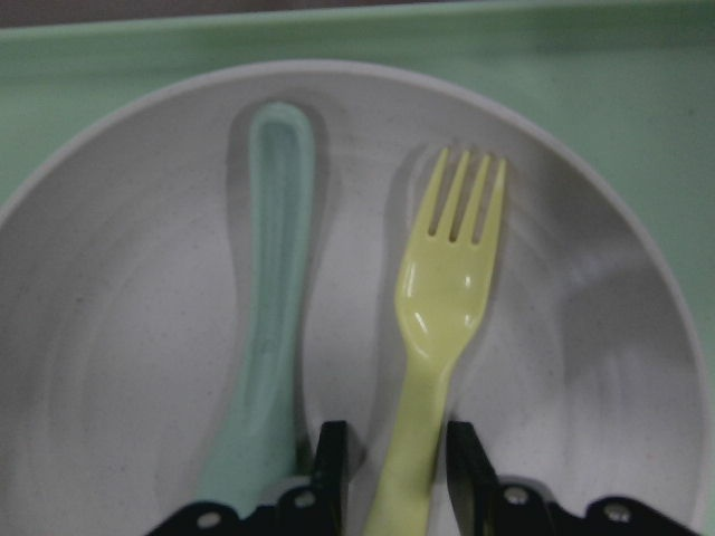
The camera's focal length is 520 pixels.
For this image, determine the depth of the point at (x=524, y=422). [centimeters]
About 15 centimeters.
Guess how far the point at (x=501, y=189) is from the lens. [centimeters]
About 14 centimeters.
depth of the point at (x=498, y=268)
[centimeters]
About 15 centimeters.
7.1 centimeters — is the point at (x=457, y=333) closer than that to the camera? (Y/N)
N.
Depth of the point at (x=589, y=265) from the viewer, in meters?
About 0.14 meters.
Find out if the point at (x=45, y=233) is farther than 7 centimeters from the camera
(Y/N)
Y.
